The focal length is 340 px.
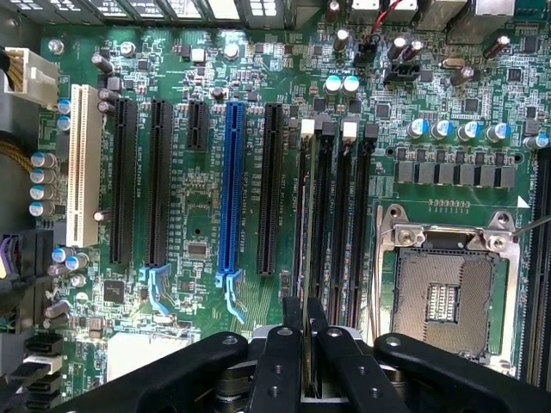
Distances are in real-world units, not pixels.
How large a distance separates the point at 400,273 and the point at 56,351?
199mm

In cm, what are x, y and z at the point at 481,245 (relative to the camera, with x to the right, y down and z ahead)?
(10.9, 1.9, 17.7)

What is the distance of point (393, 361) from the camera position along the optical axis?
0.319 feet

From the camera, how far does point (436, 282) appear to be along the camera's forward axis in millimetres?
179

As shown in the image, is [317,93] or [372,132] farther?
[317,93]

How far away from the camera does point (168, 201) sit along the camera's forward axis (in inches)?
7.40

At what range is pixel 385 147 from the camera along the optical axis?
0.180m

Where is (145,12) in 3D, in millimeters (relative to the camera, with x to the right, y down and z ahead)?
(-67, -103, 175)

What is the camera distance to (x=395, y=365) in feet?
0.319

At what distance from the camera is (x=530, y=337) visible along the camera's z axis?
175mm

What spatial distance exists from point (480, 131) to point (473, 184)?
2.9 centimetres

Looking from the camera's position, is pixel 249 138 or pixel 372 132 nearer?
pixel 372 132

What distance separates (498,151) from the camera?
0.177m

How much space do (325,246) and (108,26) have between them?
17.2cm

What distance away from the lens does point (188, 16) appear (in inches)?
6.93

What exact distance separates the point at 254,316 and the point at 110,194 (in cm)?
10.6

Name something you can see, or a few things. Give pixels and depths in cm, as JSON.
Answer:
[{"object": "ram", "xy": [301, 275], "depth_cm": 18.5}, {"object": "CPU socket", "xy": [448, 292], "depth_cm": 17.9}]

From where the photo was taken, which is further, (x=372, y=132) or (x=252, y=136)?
(x=252, y=136)
